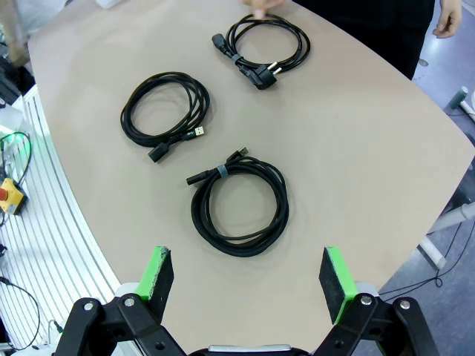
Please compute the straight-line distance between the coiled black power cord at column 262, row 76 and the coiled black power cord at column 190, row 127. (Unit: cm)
14 centimeters

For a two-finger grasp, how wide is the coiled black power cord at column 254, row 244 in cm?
13 centimeters

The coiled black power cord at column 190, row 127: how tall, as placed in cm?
2 centimeters

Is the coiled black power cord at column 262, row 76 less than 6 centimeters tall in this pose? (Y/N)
Y

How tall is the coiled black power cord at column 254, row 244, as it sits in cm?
2 centimeters

